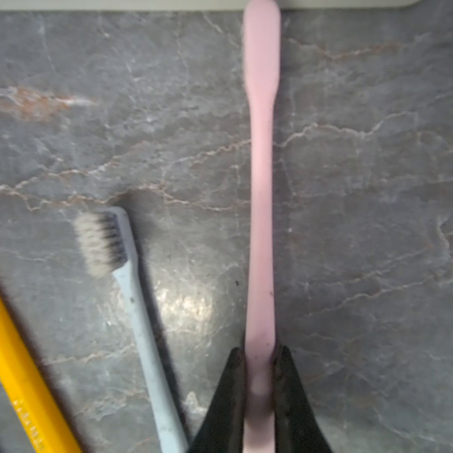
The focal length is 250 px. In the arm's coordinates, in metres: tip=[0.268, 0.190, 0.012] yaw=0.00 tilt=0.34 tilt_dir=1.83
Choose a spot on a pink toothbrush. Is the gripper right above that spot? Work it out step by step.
Pink toothbrush: pixel (259, 335)
Going straight down, the gripper lands at: (257, 364)
Offset right in the picture: about 0.002 m
Offset up in the picture: about 0.015 m
Picture right, in the arm's axes = (cos(yaw), sin(yaw)) = (cos(0.00), sin(0.00)) = (1.000, 0.000)
Picture up, in the arm's axes = (-sin(yaw), cos(yaw)) = (0.000, 1.000)
Move = offset right * picture right + offset up * picture up = 0.002 * (1.000, 0.000) + 0.015 * (0.000, 1.000) = (0.002, 0.015) m
New position = tip + move = (0.268, 0.190) + (0.002, 0.015) = (0.270, 0.205) m
Distance to move = sqrt(0.002^2 + 0.015^2) = 0.015 m
Lined up (within 0.02 m)? 0.015 < 0.02, so yes
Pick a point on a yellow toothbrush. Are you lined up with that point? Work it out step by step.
Yellow toothbrush: pixel (31, 401)
Going straight down, the gripper lands at: (257, 364)
Offset right in the picture: about -0.090 m
Offset up in the picture: about -0.018 m
Picture right, in the arm's axes = (cos(yaw), sin(yaw)) = (cos(0.00), sin(0.00)) = (1.000, 0.000)
Picture up, in the arm's axes = (-sin(yaw), cos(yaw)) = (0.000, 1.000)
Move = offset right * picture right + offset up * picture up = -0.090 * (1.000, 0.000) + (-0.018) * (0.000, 1.000) = (-0.090, -0.018) m
New position = tip + move = (0.268, 0.190) + (-0.090, -0.018) = (0.178, 0.172) m
Distance to move = sqrt((-0.090)^2 + (-0.018)^2) = 0.092 m
Lined up (within 0.02 m)? 0.092 >= 0.02, so no
